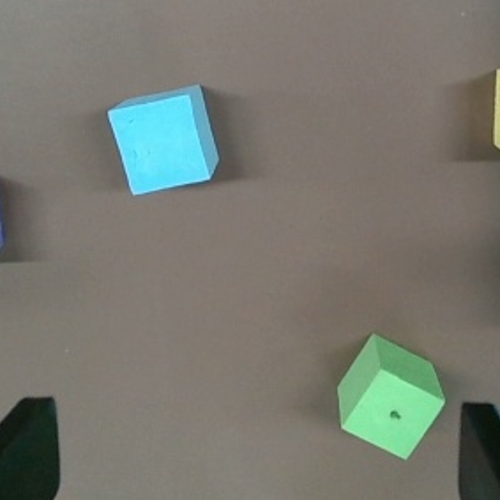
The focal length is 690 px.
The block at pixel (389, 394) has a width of 8 cm.
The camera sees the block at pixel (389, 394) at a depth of 53 cm.
